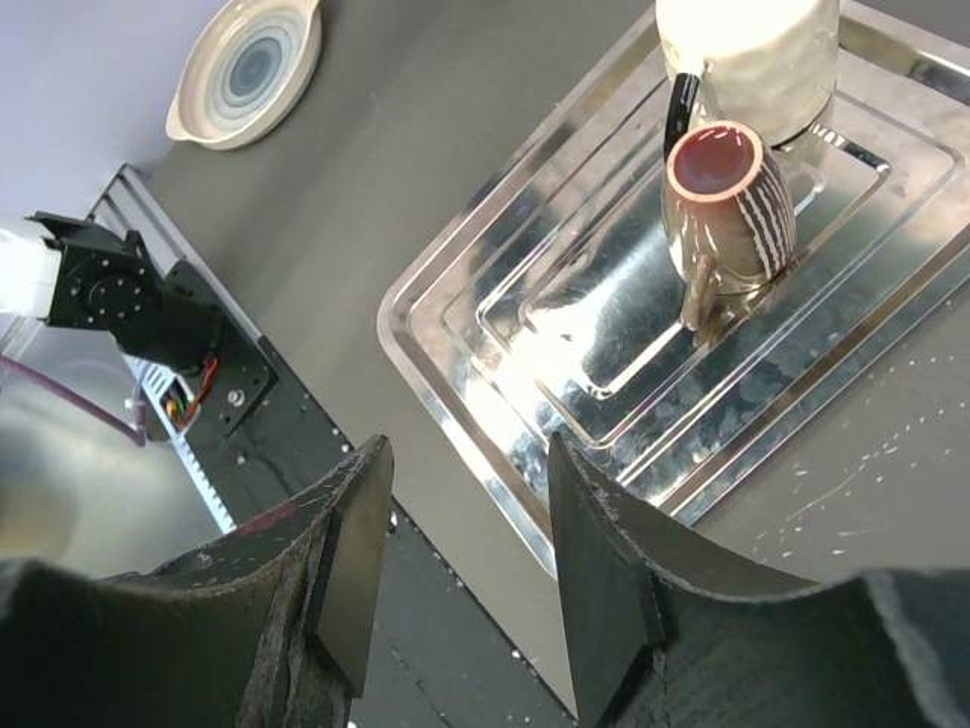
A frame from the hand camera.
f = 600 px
A grasp on the mug at (x=729, y=211) requires a jaw opening of about 6.0 centimeters.
Between the dark handle at (x=685, y=82) and the shiny silver metal tray, the one more in the foreground is the dark handle.
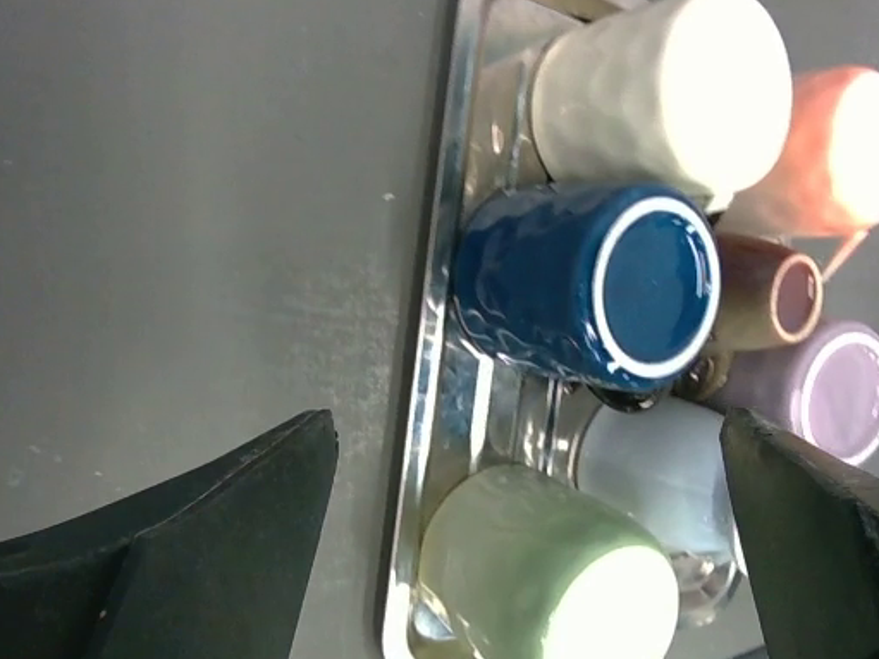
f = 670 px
A grasp on the dimpled navy mug requires a jaw opening of about 7.7 centimeters.
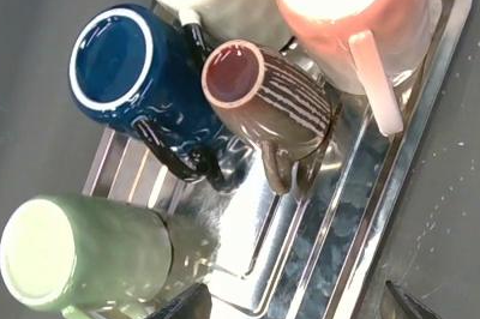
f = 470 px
A grasp on the pale green mug requires a jaw opening of about 11.5 centimeters.
